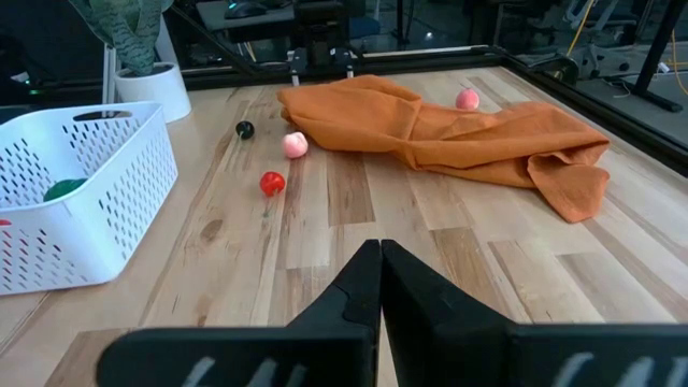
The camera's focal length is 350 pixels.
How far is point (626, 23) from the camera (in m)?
3.556
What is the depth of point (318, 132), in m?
0.435
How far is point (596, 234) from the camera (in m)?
0.293
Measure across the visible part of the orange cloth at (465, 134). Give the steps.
Real size ≈ 37.7 cm
Opposite edges: (303, 86), (607, 177)
Size in pixels = √((607 - 303)² + (177 - 86)²) = 317 px
